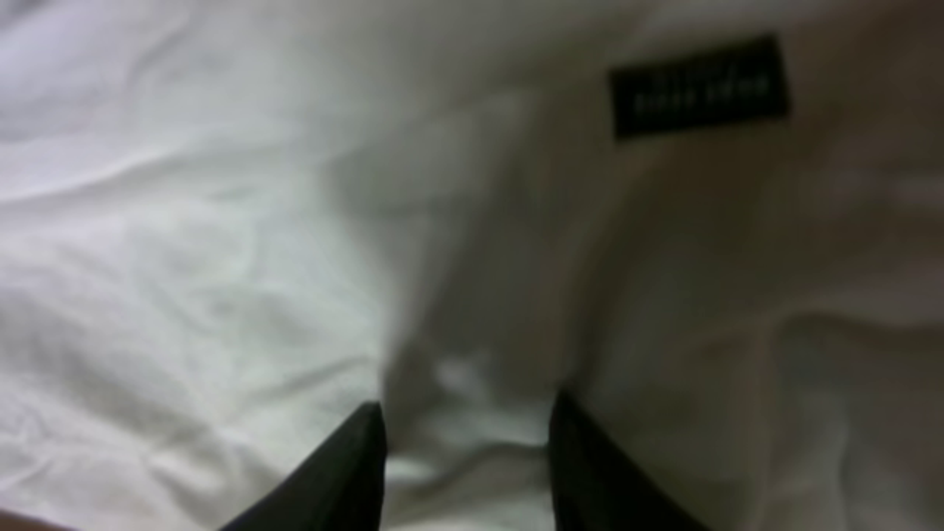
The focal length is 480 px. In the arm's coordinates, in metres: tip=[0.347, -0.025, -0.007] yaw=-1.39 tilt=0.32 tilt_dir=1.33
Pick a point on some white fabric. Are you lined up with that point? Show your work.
White fabric: pixel (329, 201)
Going straight down, the gripper lands at: (474, 423)
Offset right in the picture ≈ -0.031 m
Offset up in the picture ≈ 0.044 m
Picture right, in the arm's axes = (cos(yaw), sin(yaw)) = (cos(-1.39), sin(-1.39)) = (0.180, -0.984)
Picture up, in the arm's axes = (-sin(yaw), cos(yaw)) = (0.984, 0.180)
Move = offset right × picture right + offset up × picture up = -0.031 × (0.180, -0.984) + 0.044 × (0.984, 0.180) = (0.038, 0.038) m
New position = tip + move = (0.347, -0.025) + (0.038, 0.038) = (0.385, 0.013) m
Distance to move = √(0.038² + 0.038²) = 0.054 m
Lined up (within 0.02 m)? 0.054 ≥ 0.02, so no
